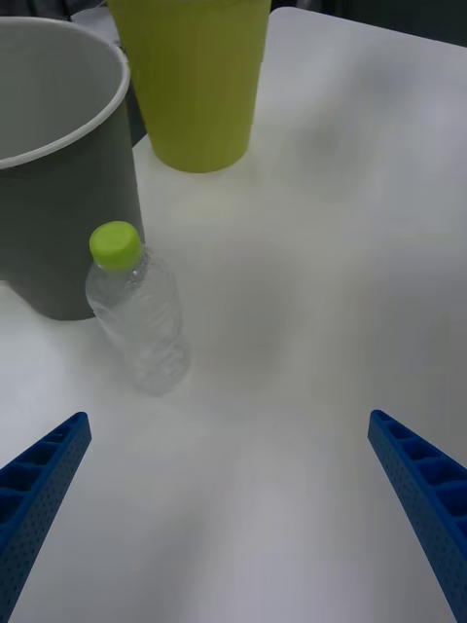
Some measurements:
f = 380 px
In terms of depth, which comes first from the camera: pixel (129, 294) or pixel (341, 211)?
Pixel (129, 294)
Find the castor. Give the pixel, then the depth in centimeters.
Can't see any castor
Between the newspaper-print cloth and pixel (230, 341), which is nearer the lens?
No newspaper-print cloth in view
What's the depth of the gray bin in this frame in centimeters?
28.3 centimetres
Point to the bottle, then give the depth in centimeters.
(141, 316), 27.4 centimetres
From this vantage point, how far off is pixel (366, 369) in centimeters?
41.6 centimetres
